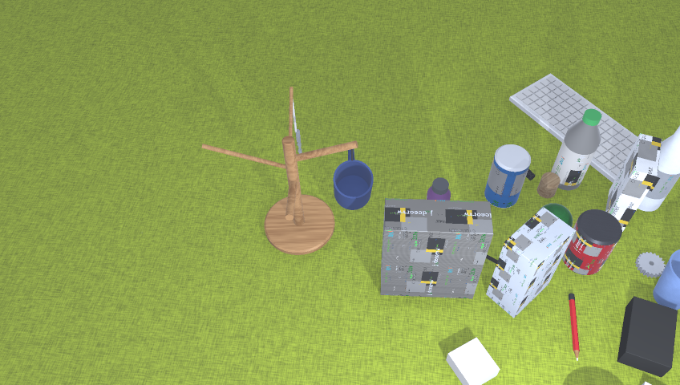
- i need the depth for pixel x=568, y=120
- Approximately 132.0 centimetres
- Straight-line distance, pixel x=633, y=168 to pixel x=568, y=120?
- Approximately 28.8 centimetres
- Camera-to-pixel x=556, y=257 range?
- Approximately 98.5 centimetres
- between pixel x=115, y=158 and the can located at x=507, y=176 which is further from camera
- Pixel x=115, y=158
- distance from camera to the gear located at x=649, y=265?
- Approximately 110.7 centimetres
